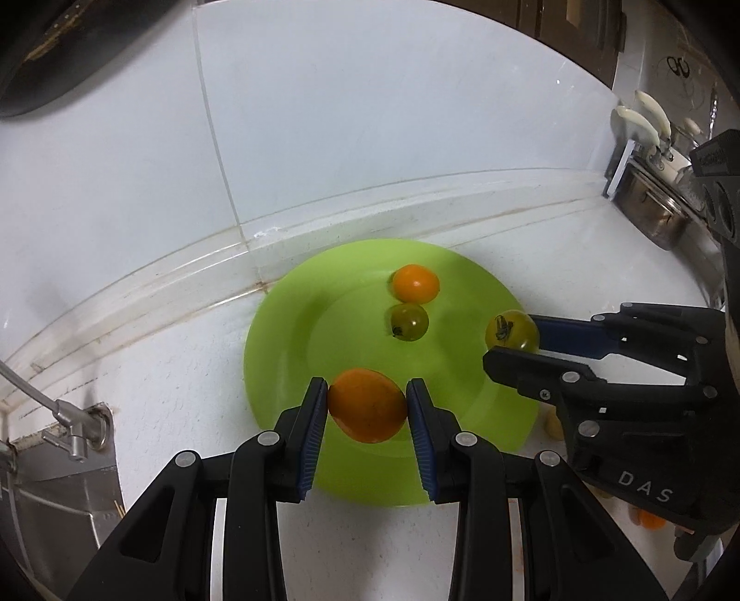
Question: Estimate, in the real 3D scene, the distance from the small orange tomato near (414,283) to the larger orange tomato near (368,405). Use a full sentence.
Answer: A string stretched from the small orange tomato near (414,283) to the larger orange tomato near (368,405) would measure 12.6 centimetres.

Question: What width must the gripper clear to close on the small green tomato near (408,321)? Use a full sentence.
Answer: The breadth of the small green tomato near (408,321) is about 3.0 centimetres.

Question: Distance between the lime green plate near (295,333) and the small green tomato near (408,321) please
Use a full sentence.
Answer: The segment joining the lime green plate and the small green tomato near (408,321) has a length of 8.3 centimetres.

